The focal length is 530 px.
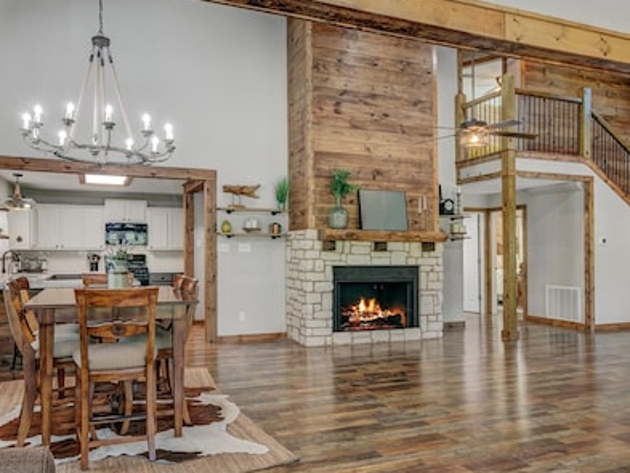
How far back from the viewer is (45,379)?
3.03 m

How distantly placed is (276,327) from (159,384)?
293 cm

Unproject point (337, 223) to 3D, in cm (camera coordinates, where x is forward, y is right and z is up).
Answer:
(673, 28, 15)

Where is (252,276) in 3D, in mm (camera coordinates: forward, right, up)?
(7217, -846, -549)

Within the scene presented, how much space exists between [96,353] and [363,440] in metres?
1.69

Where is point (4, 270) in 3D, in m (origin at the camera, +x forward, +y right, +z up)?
(7.87, -4.60, -0.50)

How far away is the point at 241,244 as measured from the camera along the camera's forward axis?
7166mm

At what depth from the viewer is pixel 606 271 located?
815cm

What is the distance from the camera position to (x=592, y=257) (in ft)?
26.4

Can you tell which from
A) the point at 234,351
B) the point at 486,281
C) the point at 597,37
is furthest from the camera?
the point at 486,281

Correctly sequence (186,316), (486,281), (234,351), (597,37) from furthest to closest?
(486,281) > (234,351) > (186,316) > (597,37)

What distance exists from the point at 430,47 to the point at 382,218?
2.58 m

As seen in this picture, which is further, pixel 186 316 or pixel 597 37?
pixel 186 316

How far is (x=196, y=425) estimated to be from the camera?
3.58 meters

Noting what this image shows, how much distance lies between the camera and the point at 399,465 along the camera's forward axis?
2883 mm

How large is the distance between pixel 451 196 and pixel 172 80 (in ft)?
14.6

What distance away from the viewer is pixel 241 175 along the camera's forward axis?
718 centimetres

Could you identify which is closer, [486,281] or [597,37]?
[597,37]

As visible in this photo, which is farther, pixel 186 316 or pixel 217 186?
pixel 217 186

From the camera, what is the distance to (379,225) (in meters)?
7.02

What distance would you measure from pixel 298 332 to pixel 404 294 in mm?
1582

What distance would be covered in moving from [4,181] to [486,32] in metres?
7.98

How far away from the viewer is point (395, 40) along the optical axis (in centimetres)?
738
